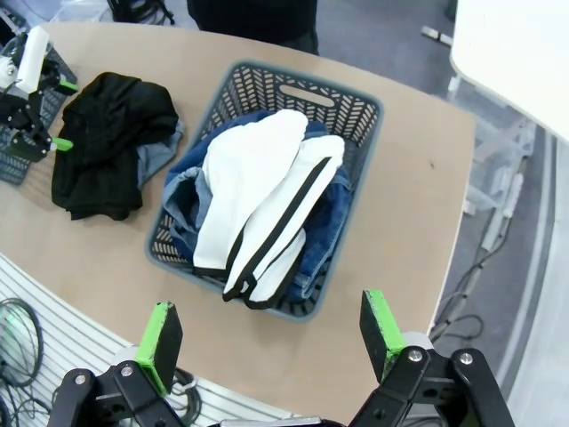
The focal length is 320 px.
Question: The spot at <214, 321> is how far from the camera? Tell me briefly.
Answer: The depth at the spot at <214, 321> is 18.6 inches.

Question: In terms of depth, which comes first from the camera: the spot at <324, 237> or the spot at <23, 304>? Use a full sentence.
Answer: Comparing how far the spot at <324, 237> and the spot at <23, 304> are from the camera, the nearer is the spot at <324, 237>.

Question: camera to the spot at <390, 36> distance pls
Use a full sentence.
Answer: Looking through the camera, the spot at <390, 36> is about 62.8 inches away.

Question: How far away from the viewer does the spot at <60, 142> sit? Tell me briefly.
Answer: The depth at the spot at <60, 142> is 14.1 inches.

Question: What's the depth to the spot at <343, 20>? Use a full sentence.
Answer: From the lens, the spot at <343, 20> is about 63.9 inches away.

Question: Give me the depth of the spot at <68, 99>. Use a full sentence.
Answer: From the lens, the spot at <68, 99> is about 22.4 inches away.

